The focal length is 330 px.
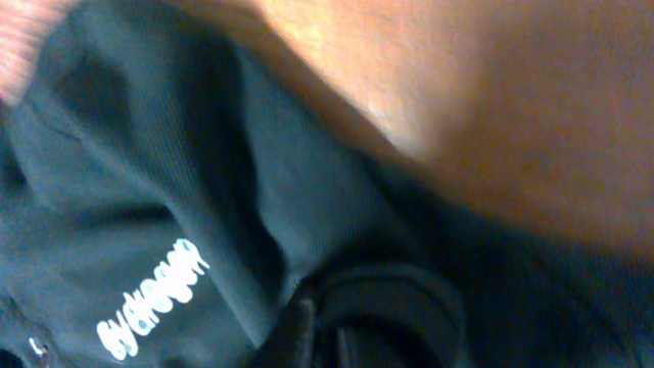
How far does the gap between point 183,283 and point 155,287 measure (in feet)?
0.05

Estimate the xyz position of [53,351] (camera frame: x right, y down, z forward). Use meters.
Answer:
(-0.141, 0.088, 0.171)

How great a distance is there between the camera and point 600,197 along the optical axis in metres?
0.08

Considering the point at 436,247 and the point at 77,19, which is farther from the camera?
the point at 77,19

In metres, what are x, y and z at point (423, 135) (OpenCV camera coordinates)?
(0.027, -0.013, 0.090)

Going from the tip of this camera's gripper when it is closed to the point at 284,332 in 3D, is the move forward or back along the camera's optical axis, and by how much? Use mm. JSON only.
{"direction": "back", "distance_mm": 30}

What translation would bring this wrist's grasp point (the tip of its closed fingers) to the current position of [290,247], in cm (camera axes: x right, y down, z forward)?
(-1.0, -1.6, 0.3)

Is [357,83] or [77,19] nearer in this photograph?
[357,83]

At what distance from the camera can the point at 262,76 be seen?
0.10 meters

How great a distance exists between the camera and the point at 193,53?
0.10 meters

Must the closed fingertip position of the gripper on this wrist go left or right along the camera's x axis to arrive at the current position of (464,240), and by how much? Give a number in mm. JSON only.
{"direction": "right", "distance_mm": 38}

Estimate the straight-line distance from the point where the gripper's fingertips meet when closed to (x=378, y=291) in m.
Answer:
0.02

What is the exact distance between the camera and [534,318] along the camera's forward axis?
85mm

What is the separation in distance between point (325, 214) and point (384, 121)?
0.03m

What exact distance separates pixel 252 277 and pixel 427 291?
50mm

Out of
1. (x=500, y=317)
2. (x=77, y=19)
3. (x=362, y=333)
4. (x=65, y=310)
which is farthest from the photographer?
(x=65, y=310)

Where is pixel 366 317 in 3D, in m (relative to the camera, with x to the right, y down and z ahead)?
(0.009, 0.030, 0.073)

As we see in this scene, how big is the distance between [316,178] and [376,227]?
2.1 cm

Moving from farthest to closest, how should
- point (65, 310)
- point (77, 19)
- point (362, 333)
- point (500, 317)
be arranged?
point (65, 310)
point (77, 19)
point (500, 317)
point (362, 333)

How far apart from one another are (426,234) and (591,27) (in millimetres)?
60

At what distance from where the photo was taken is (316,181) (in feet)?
0.31

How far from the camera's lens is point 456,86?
0.08 meters

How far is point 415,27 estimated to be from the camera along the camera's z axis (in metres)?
0.09

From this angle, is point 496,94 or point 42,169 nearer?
point 496,94

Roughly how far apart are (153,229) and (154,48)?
0.199ft

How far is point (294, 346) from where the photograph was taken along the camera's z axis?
0.202 feet

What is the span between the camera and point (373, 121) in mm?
95
